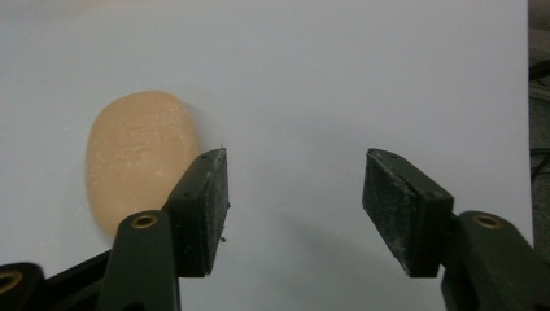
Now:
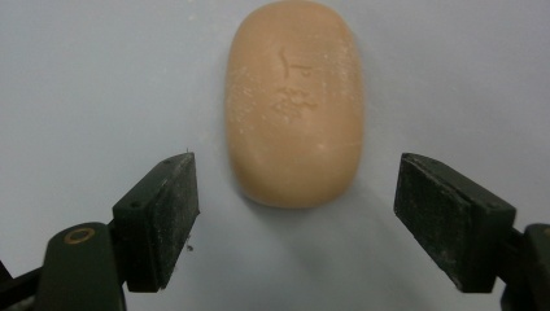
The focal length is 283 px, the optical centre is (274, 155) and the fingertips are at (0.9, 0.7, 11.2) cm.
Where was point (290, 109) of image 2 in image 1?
[131, 156]
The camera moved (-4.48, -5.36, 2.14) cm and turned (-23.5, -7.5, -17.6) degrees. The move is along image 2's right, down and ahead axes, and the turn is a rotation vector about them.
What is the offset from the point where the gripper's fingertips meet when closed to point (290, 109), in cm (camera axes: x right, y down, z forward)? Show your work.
In image 1: (131, 156)
Lens distortion: small
With the camera's turn undone = (131, 156) rotated by (23.5, 7.5, 17.6) degrees = (186, -4)
Shift in y = -4 - 109 = -113 px
Pixels from centre = -4 - 155 = -159 px
Depth = (focal length * move down - pixels from centre * move ahead) / shift = (283 * (-5.36) - (-159) * 2.14) / (-113) = (-1516.88 - (-340.26)) / (-113) = -1176.62 / (-113) = 10.4 cm
Right of the camera = (x - centre x) * depth / focal length = (290 - 274) * 10.4 / 283 = 0.6 cm
Down from the camera = (y - centre y) * depth / focal length = (109 - 155) * 10.4 / 283 = -1.7 cm
Offset = (right, down, depth) - fingertips = (0.6, -1.7, 10.4) - (0.9, 0.7, 11.2) = (-0.3, -2.4, -0.8) cm
Between the fingers? no
